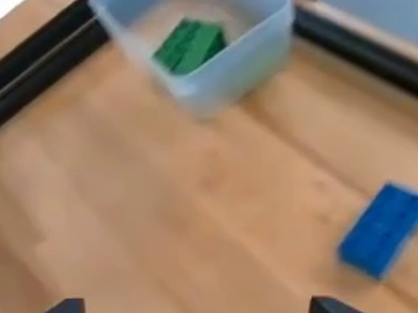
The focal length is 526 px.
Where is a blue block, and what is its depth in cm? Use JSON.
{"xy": [385, 228], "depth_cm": 35.8}
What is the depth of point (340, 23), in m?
0.48
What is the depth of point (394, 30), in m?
1.58
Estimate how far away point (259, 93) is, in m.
0.48
